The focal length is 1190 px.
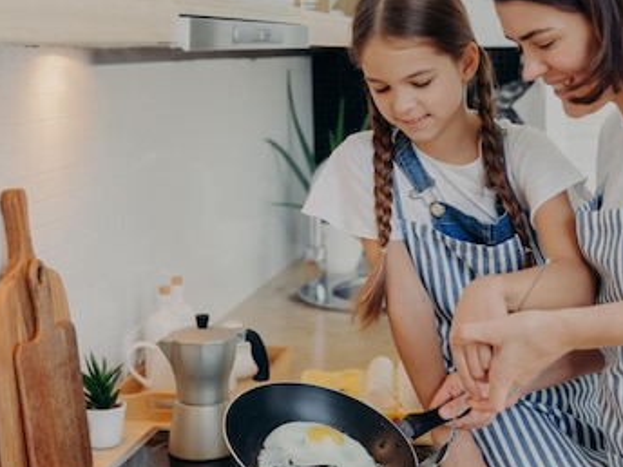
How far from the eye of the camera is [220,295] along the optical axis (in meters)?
2.61

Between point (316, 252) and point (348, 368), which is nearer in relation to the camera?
point (348, 368)

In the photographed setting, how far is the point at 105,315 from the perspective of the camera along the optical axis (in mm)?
1931

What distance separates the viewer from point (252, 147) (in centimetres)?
284

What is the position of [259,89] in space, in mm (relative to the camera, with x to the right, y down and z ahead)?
(-125, -350, 2906)

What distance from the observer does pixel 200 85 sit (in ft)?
7.93

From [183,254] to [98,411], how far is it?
0.66m

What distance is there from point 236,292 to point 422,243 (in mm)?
1086

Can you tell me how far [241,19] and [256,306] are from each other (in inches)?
52.3

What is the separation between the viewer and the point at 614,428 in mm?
1529

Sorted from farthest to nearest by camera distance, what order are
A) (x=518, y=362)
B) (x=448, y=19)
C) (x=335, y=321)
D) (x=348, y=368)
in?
1. (x=335, y=321)
2. (x=348, y=368)
3. (x=448, y=19)
4. (x=518, y=362)

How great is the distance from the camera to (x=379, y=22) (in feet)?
5.28

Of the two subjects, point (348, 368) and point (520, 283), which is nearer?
point (520, 283)

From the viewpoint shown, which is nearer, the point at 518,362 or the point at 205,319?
the point at 518,362

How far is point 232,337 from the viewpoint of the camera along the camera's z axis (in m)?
1.70

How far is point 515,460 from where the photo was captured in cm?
160

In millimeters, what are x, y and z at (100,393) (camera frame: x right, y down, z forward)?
(-303, 230, 1714)

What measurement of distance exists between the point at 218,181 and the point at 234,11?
3.57ft

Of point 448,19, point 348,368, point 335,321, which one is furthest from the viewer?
point 335,321

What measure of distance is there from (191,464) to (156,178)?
63cm

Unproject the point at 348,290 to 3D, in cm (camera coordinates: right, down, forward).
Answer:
(9, 14, 300)

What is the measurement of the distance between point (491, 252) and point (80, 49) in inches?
26.9

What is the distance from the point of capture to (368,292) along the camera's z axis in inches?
68.6
